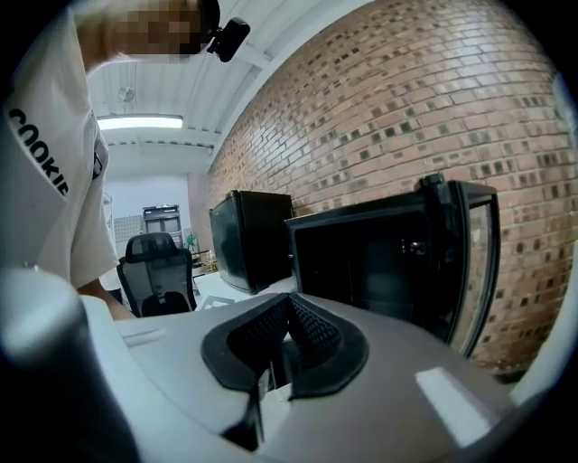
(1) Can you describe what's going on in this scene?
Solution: A gripper with dark jaws is over a pale tabletop, with two black box-like appliances nearby, one of them with its door open. A person in a white shirt with lettering stands on the left, and an office chair sits further back. A brick wall runs along the right, under a white ceiling with a bright strip light.
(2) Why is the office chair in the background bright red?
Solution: The office chair isn't red; it's black.
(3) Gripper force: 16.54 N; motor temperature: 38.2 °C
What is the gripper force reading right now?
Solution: 16.54 N
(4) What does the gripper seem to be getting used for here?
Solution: It seems to be working at a tabletop near an open, box-like black appliance, though the exact task isn't clear.
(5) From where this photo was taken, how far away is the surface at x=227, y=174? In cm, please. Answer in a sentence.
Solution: The distance from the camera to the surface at x=227, y=174 is 163.8 centimetres.
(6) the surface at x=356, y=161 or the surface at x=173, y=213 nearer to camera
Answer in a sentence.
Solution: Looking at the surface at x=356, y=161 and the surface at x=173, y=213, the camera sits closer to the surface at x=356, y=161.
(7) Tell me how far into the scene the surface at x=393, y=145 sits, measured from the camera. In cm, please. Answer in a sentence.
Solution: Seen from the camera, the surface at x=393, y=145 lies at a depth of 41.7 centimetres.
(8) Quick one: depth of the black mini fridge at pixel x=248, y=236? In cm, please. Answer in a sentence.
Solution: The black mini fridge at pixel x=248, y=236 is at a depth of 57.6 centimetres.
